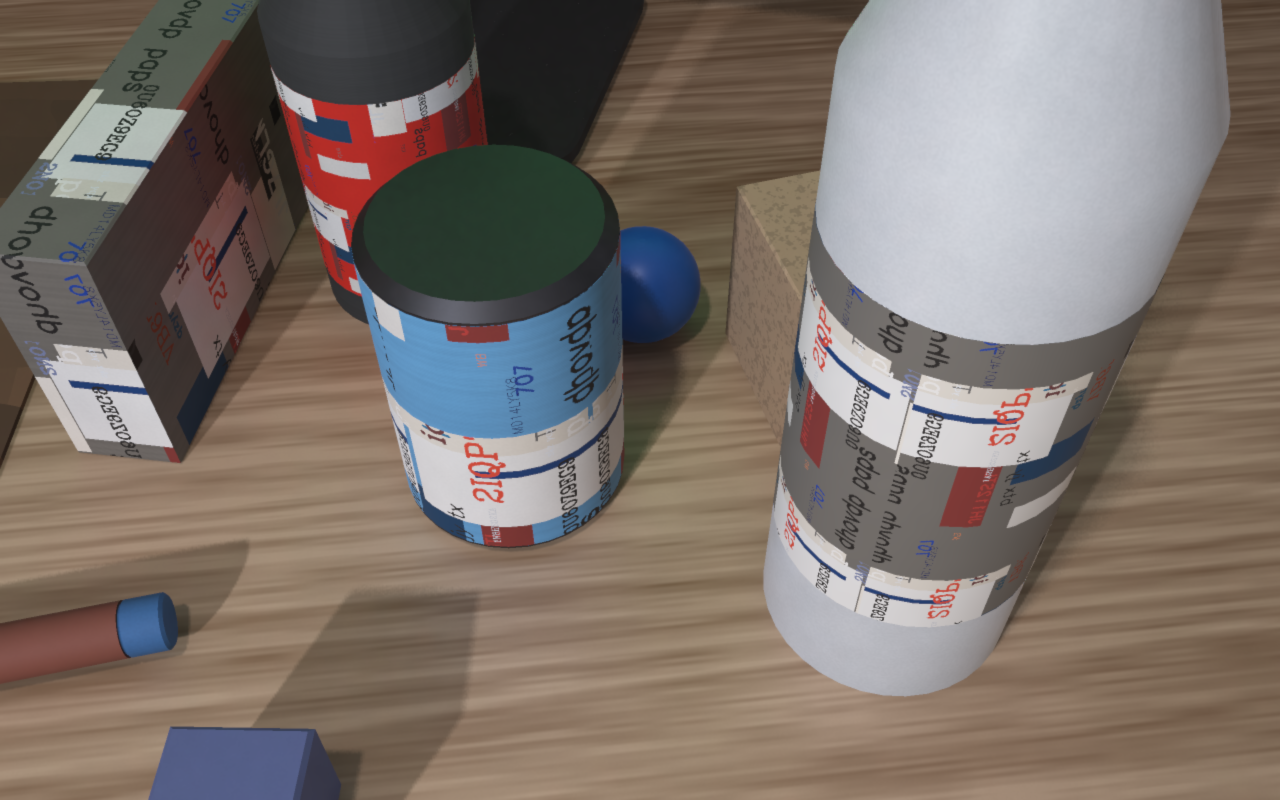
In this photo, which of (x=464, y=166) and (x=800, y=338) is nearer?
(x=800, y=338)

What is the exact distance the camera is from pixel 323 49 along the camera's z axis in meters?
0.358

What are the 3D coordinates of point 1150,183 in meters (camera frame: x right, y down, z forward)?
(0.091, -0.038, 0.208)

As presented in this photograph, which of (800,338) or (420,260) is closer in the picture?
(800,338)

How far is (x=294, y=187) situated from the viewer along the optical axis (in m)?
0.479

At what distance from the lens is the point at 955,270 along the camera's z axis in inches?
8.84

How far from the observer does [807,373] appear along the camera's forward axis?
28.2 centimetres

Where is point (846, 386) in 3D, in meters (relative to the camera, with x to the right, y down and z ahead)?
(0.047, -0.003, 0.266)

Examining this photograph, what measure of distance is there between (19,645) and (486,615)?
134 mm

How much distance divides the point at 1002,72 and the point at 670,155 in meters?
0.326

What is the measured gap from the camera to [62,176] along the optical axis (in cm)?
36.1

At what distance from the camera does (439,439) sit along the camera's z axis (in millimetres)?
341

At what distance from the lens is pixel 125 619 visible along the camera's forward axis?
0.343m

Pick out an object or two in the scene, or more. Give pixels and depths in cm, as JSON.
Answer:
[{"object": "ball", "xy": [656, 284], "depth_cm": 41.2}]

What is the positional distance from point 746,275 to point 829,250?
0.500 ft

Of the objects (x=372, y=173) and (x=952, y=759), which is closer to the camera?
(x=952, y=759)

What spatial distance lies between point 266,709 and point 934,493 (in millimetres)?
204

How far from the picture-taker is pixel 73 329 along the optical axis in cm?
35.8
